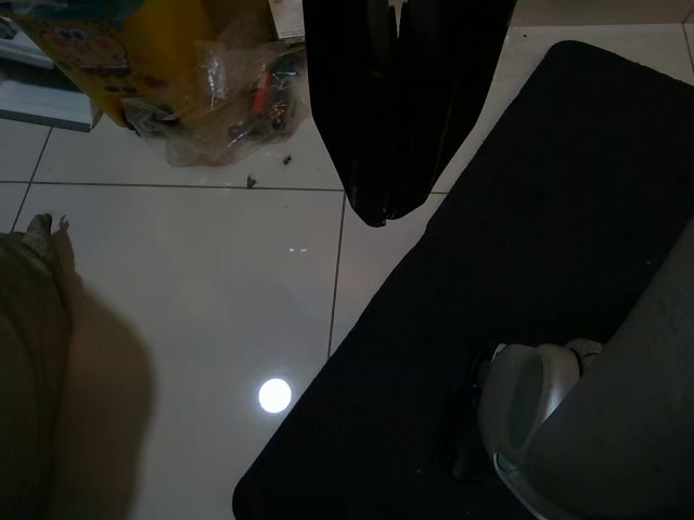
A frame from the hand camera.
[request] Depth to pixel (x=88, y=91), please. Report lengths in inches.
[reply] Roughly 27.4in.
[request] Need depth of pixel (x=397, y=421) from the camera. Report lengths in inches.
[reply] Roughly 22.5in.
[request] What distance is pixel (x=156, y=493) from the camera at in inches?
[reply] Roughly 22.7in.
[request] is pixel (x=508, y=152) further away than 38in from cam
[reply] No.
